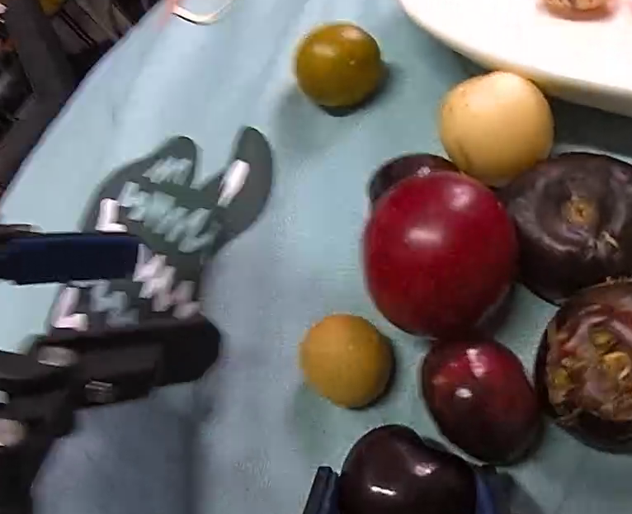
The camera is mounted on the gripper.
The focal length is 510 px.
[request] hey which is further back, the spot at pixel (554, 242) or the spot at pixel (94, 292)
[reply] spot at pixel (94, 292)
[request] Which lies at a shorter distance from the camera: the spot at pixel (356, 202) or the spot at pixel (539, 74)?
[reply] spot at pixel (539, 74)
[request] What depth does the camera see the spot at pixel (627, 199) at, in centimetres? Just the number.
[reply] 11.7
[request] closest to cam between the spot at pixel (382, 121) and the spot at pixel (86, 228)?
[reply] spot at pixel (382, 121)
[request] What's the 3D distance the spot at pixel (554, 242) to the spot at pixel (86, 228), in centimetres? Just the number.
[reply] 24.1
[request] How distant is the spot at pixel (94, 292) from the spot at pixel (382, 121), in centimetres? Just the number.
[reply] 15.6
